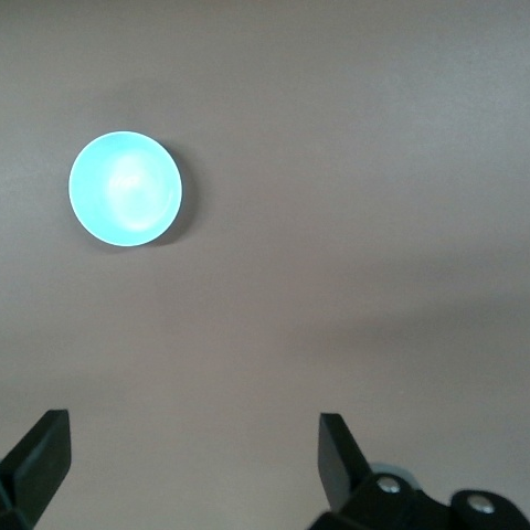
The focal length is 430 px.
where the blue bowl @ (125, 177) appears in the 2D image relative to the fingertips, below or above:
Above.
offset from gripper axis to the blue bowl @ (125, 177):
10 centimetres to the left / 12 centimetres up.
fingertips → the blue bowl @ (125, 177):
38 centimetres.
